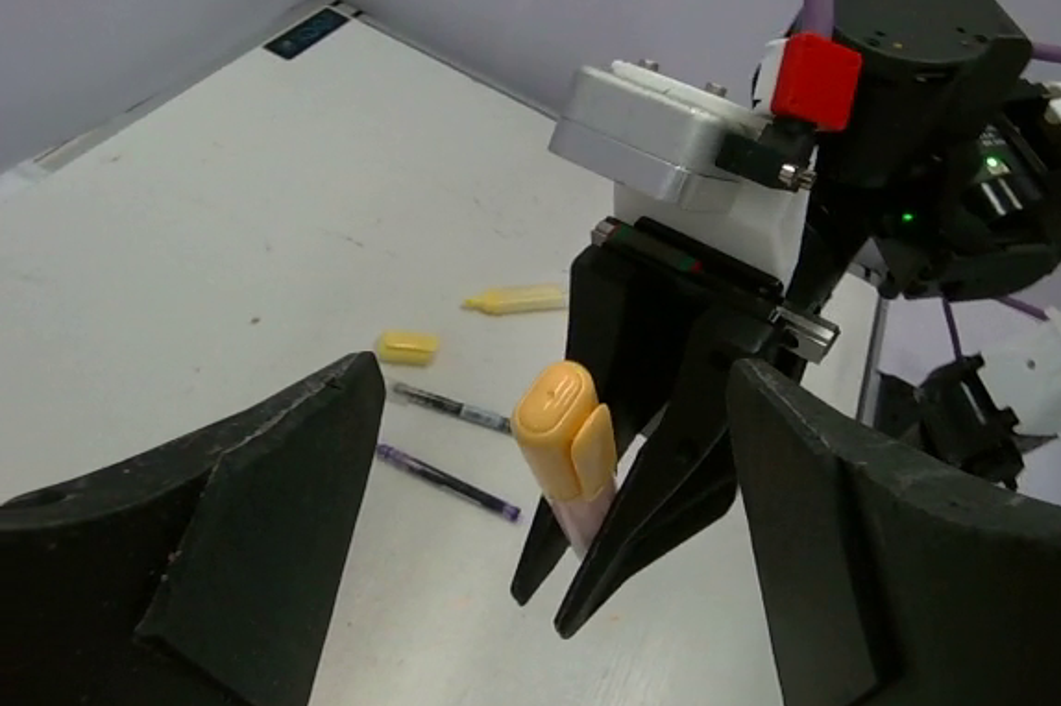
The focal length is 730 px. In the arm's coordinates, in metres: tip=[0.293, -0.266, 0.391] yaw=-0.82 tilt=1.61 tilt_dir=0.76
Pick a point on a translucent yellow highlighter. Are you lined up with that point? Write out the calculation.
Translucent yellow highlighter: pixel (560, 422)
Where the gripper would land if it went straight down: (531, 421)
Offset right in the image: about 0.006 m
Offset up in the image: about 0.001 m
Image right, in the arm's axes = (cos(yaw), sin(yaw)) = (cos(-0.82), sin(-0.82)) = (0.682, -0.731)
Image up, in the arm's axes = (-sin(yaw), cos(yaw)) = (0.731, 0.682)
Move = offset right * image right + offset up * image up = 0.006 * (0.682, -0.731) + 0.001 * (0.731, 0.682) = (0.005, -0.004) m
Goal = tip + move = (0.293, -0.266) + (0.005, -0.004) = (0.298, -0.270) m
Distance to move = sqrt(0.005^2 + (-0.004)^2) = 0.006 m
Lined up (within 0.02 m)? 0.006 < 0.02, so yes
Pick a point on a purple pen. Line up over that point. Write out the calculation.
Purple pen: pixel (420, 468)
Where the gripper would land if it went straight down: (531, 421)
Offset right in the image: about -0.013 m
Offset up in the image: about 0.160 m, after correcting for the viewing angle (in raw pixels, the point is below the landing spot)
Image right, in the arm's axes = (cos(yaw), sin(yaw)) = (cos(-0.82), sin(-0.82)) = (0.682, -0.731)
Image up, in the arm's axes = (-sin(yaw), cos(yaw)) = (0.731, 0.682)
Move = offset right * image right + offset up * image up = -0.013 * (0.682, -0.731) + 0.160 * (0.731, 0.682) = (0.108, 0.119) m
Goal = tip + move = (0.293, -0.266) + (0.108, 0.119) = (0.401, -0.147) m
Distance to move = sqrt(0.108^2 + 0.119^2) = 0.161 m
Lined up before moving (within 0.02 m)? 0.161 >= 0.02, so no
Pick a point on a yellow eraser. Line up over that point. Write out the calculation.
Yellow eraser: pixel (400, 348)
Where the gripper would land if it went straight down: (531, 421)
Offset right in the image: about -0.045 m
Offset up in the image: about 0.251 m
Image right, in the arm's axes = (cos(yaw), sin(yaw)) = (cos(-0.82), sin(-0.82)) = (0.682, -0.731)
Image up, in the arm's axes = (-sin(yaw), cos(yaw)) = (0.731, 0.682)
Move = offset right * image right + offset up * image up = -0.045 * (0.682, -0.731) + 0.251 * (0.731, 0.682) = (0.153, 0.204) m
Goal = tip + move = (0.293, -0.266) + (0.153, 0.204) = (0.446, -0.062) m
Distance to move = sqrt(0.153^2 + 0.204^2) = 0.255 m
Lined up before moving (within 0.02 m)? 0.255 >= 0.02, so no
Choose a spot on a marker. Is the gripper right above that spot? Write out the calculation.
Marker: pixel (474, 414)
Where the gripper would land if it went straight down: (531, 421)
Offset right in the image: about 0.020 m, after correcting for the viewing angle (in raw pixels, the point is left of the landing spot)
Offset up in the image: about 0.209 m
Image right, in the arm's axes = (cos(yaw), sin(yaw)) = (cos(-0.82), sin(-0.82)) = (0.682, -0.731)
Image up, in the arm's axes = (-sin(yaw), cos(yaw)) = (0.731, 0.682)
Move = offset right * image right + offset up * image up = 0.020 * (0.682, -0.731) + 0.209 * (0.731, 0.682) = (0.166, 0.128) m
Goal = tip + move = (0.293, -0.266) + (0.166, 0.128) = (0.459, -0.138) m
Distance to move = sqrt(0.166^2 + 0.128^2) = 0.210 m
Lined up (within 0.02 m)? 0.210 >= 0.02, so no
